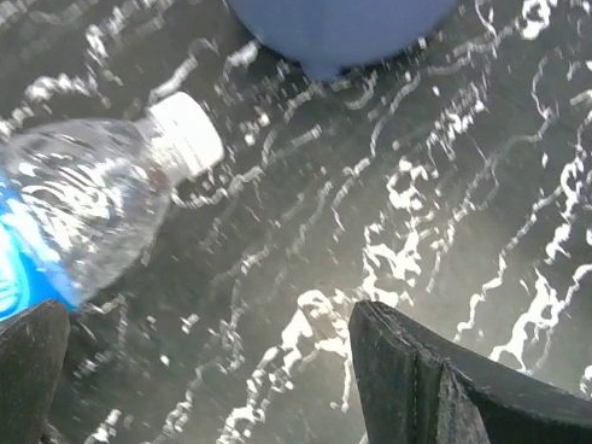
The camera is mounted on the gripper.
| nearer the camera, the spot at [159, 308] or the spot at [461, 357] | the spot at [461, 357] |
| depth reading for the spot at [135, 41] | 19.1 inches |
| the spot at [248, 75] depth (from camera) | 18.5 inches |
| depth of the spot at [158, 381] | 15.3 inches |
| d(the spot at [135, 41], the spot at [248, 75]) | 4.6 inches |
